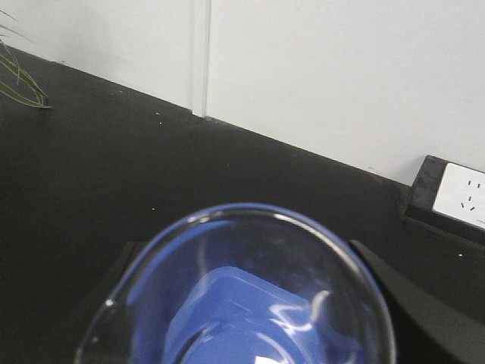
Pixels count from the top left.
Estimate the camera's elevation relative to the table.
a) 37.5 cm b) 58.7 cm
a) 37.5 cm
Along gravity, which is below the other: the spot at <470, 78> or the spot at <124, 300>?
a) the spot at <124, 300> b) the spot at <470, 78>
b) the spot at <470, 78>
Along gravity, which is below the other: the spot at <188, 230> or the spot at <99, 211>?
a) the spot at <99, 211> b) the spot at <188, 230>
a) the spot at <99, 211>
